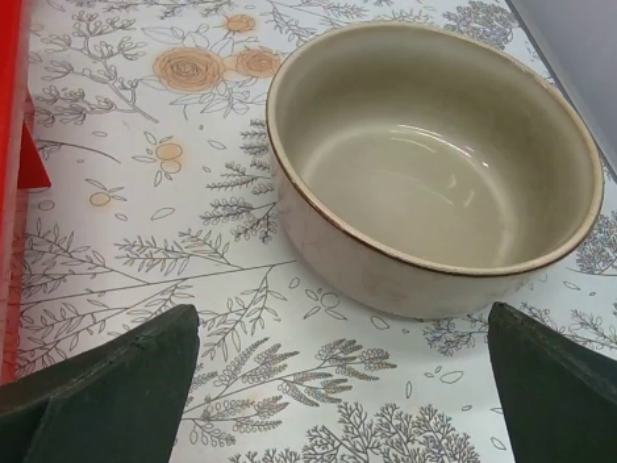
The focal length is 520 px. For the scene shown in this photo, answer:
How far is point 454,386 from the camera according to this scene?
21.3 cm

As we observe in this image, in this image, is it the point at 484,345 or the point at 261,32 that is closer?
the point at 484,345

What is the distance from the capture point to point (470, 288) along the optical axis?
0.181 meters

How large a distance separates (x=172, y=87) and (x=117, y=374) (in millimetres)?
227

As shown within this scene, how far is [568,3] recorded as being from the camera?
0.394 metres

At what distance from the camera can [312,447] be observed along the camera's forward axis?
7.57 inches

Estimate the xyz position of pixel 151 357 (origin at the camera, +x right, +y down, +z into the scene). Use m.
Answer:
(-0.035, 0.028, 0.117)

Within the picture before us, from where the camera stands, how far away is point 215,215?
9.82 inches

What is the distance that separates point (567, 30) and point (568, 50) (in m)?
0.016

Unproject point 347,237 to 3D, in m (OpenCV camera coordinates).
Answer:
(0.014, 0.002, 0.176)

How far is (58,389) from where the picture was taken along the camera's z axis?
87 millimetres

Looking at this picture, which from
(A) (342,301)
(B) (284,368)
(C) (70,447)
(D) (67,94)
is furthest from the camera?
(D) (67,94)

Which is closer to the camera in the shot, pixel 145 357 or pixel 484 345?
pixel 145 357

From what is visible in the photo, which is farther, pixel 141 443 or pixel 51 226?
pixel 51 226

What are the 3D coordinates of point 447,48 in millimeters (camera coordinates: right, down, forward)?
(70, -91, 256)

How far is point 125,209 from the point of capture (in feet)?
0.804

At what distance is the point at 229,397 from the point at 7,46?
0.146 meters

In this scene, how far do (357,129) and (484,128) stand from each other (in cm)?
6.7

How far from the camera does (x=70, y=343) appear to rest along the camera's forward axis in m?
0.205

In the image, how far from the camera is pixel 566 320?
24.0 centimetres

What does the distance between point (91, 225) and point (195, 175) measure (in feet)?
0.176

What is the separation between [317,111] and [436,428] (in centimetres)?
15.5

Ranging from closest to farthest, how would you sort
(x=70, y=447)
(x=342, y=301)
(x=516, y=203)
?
(x=70, y=447), (x=342, y=301), (x=516, y=203)
